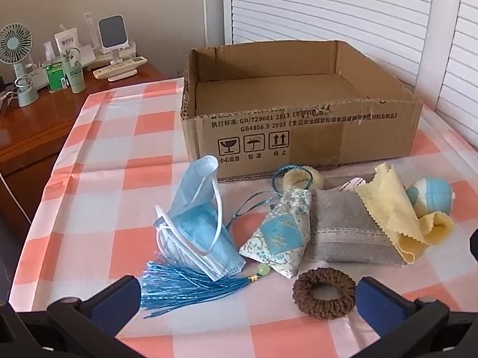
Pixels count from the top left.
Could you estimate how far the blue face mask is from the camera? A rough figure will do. Approx. 26 cm
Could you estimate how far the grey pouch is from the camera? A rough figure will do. Approx. 26 cm
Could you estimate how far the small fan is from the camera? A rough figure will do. Approx. 58 cm
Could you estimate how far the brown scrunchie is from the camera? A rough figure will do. Approx. 24 cm
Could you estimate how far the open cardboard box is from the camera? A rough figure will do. Approx. 31 cm
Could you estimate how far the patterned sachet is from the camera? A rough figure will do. Approx. 26 cm
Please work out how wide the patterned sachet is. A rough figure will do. Approx. 4 cm
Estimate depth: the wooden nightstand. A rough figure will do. Approx. 55 cm
